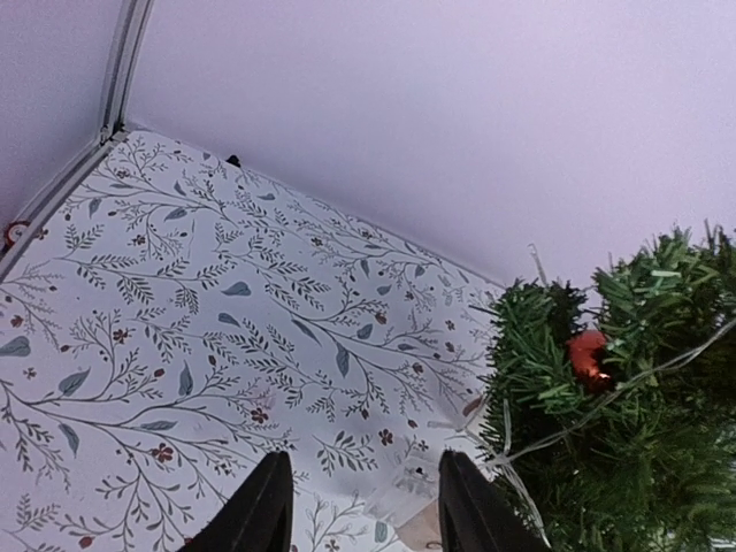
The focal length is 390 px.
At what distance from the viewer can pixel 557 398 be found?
16.2cm

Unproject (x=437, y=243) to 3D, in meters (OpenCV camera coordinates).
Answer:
(0.122, -0.046, 0.645)

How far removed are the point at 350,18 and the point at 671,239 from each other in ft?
1.374

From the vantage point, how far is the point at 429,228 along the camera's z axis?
624mm

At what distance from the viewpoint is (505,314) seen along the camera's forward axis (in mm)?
204

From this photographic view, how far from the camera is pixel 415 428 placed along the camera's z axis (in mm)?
386

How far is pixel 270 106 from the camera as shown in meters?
0.482

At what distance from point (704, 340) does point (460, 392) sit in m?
0.356

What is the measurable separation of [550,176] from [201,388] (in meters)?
0.550

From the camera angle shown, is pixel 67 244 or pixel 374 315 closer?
pixel 67 244

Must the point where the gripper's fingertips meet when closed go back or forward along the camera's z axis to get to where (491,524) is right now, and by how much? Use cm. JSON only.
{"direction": "back", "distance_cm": 3.5}

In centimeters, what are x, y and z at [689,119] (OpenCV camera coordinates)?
(53.0, -24.8, 45.4)

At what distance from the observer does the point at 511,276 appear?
0.699 meters

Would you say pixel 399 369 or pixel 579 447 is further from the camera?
pixel 399 369

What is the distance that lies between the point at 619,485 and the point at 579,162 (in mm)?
521

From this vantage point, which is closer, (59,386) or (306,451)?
(59,386)

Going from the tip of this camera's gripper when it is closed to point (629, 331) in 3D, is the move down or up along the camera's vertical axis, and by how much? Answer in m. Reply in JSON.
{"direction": "up", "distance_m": 0.025}

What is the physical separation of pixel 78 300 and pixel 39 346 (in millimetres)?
58

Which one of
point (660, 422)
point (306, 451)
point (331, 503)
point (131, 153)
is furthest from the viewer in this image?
point (131, 153)

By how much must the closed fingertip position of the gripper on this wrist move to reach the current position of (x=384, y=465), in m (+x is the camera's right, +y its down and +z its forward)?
(0.019, 0.132, 0.247)

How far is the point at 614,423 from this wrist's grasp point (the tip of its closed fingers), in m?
0.132

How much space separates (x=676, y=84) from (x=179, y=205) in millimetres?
721

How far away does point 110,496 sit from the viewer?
0.206 m

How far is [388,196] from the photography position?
1.908 ft

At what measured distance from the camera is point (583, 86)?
1.467ft

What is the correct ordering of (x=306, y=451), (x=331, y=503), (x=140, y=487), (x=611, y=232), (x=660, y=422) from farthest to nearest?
(x=611, y=232) → (x=306, y=451) → (x=331, y=503) → (x=140, y=487) → (x=660, y=422)

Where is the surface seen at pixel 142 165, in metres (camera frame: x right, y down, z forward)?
(-0.277, -0.132, 0.423)
